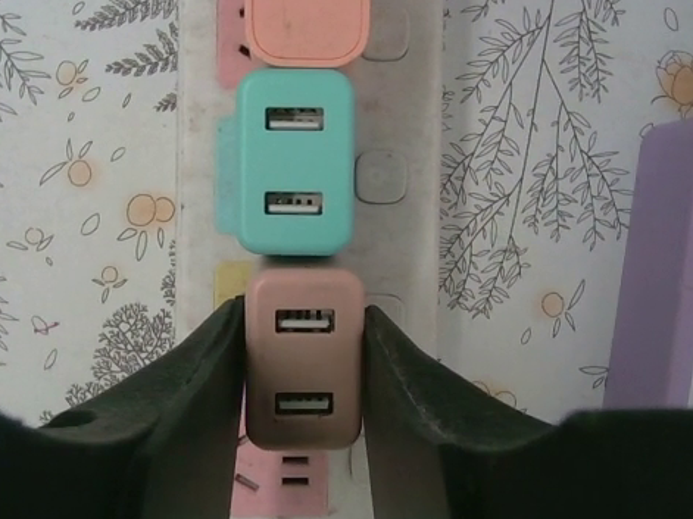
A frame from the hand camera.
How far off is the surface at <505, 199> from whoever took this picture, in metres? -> Roughly 0.205 metres.
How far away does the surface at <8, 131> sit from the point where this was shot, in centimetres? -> Around 18.6 centimetres.
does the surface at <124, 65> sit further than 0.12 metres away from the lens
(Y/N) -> Y
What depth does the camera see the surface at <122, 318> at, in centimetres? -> 19.4 centimetres, roughly.
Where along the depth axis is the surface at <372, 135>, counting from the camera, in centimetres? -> I'd say 16.9 centimetres.
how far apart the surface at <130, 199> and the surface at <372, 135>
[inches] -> Around 3.4 inches.
